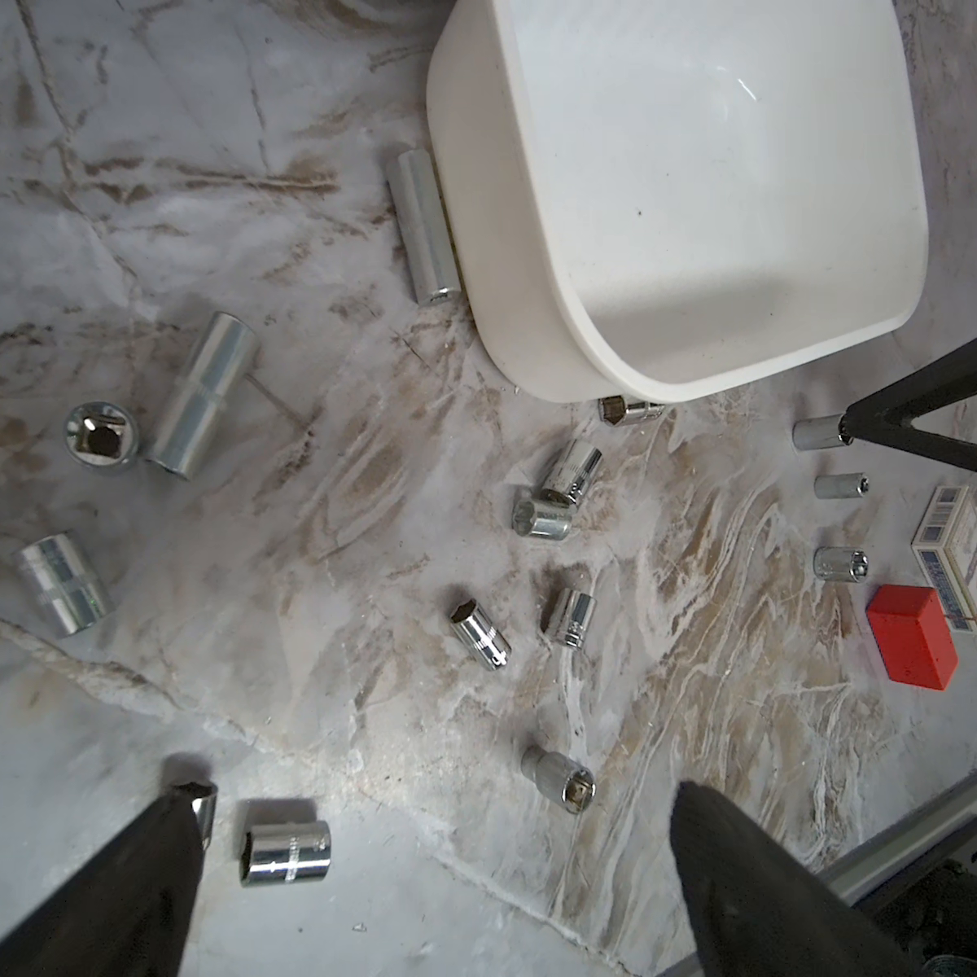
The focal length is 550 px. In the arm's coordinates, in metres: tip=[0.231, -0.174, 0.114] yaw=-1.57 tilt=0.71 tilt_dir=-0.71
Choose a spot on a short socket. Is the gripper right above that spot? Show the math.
Short socket: at (286, 855)
Spot straight below the gripper: (287, 683)
Gap right in the picture ≈ -0.003 m
Gap up in the picture ≈ -0.046 m
Picture right, in the arm's axes = (cos(yaw), sin(yaw)) = (cos(-1.57), sin(-1.57)) = (0.001, -1.000)
Picture up, in the arm's axes = (-sin(yaw), cos(yaw)) = (1.000, 0.001)
Move = gap right × picture right + gap up × picture up = -0.003 × (0.001, -1.000) + (-0.046) × (1.000, 0.001) = (-0.046, 0.003) m
New position = tip + move = (0.231, -0.174) + (-0.046, 0.003) = (0.185, -0.171) m
Length of the move = √((-0.046)² + 0.003²) = 0.046 m
Lined up (within 0.02 m)? 0.046 ≥ 0.02, so no
